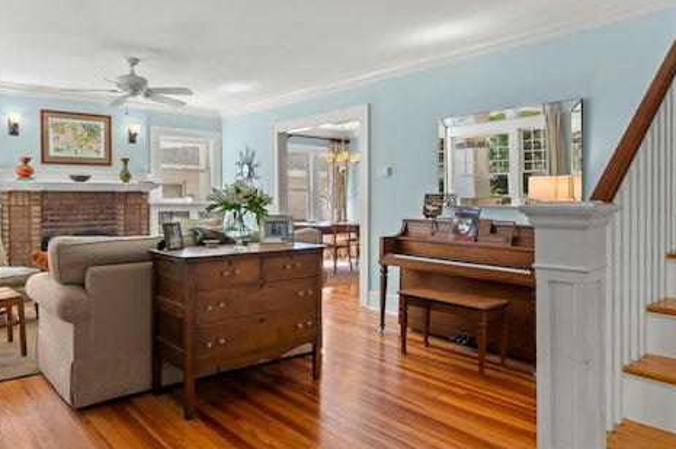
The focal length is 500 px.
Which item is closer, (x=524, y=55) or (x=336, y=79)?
(x=524, y=55)

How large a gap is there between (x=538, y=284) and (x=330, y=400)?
1787mm

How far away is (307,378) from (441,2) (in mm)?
2825

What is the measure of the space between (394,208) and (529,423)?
2.85 m

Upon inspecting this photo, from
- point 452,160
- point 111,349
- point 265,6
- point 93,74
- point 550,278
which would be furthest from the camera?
point 93,74

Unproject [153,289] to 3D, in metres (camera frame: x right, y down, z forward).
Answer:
(-1.16, 0.41, 3.09)

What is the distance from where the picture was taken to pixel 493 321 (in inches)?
152

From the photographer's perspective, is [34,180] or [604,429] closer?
[604,429]

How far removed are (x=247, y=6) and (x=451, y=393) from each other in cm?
302

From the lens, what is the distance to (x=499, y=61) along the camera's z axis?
4418 millimetres

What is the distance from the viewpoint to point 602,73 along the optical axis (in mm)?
3802

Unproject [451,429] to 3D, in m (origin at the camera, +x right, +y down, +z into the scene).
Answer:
(0.59, 1.06, 2.68)

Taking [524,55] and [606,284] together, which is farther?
[524,55]

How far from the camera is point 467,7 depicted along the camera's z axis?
369 cm

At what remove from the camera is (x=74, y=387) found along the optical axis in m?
2.81

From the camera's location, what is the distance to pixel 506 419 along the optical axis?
9.21 feet

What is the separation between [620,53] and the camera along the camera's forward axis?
372 centimetres

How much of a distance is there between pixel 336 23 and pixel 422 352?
8.93ft

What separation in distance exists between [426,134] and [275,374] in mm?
2737

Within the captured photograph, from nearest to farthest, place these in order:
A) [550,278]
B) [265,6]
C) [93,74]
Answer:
[550,278]
[265,6]
[93,74]

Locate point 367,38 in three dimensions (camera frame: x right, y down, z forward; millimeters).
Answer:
(254, -1655, 4371)

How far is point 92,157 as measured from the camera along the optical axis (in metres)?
6.70

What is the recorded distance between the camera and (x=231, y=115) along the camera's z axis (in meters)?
7.83
